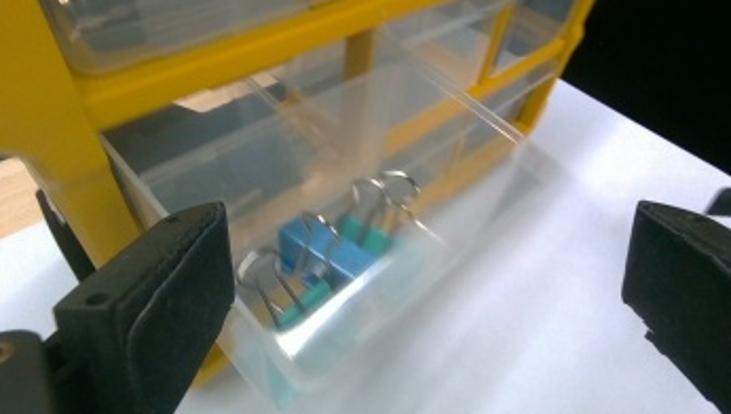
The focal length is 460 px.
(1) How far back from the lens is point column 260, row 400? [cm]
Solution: The camera is 28.8 centimetres from point column 260, row 400.
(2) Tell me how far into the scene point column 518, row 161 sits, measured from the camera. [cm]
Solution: Roughly 16.2 centimetres from the viewpoint.
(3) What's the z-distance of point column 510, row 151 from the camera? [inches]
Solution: 6.8 inches, roughly.
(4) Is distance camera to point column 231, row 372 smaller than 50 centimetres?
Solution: yep
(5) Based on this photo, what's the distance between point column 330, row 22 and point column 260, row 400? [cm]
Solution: About 22.8 centimetres apart.
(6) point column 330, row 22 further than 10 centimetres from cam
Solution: yep
